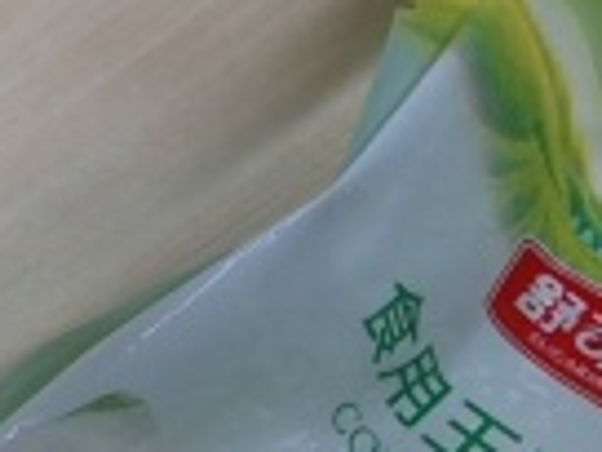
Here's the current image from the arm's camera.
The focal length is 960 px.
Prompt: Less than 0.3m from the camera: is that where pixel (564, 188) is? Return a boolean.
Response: true

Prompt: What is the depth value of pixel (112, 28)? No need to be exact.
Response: 0.19m

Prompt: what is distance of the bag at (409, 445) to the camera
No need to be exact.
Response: 0.14m

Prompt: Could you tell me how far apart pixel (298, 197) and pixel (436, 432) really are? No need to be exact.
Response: 0.06m

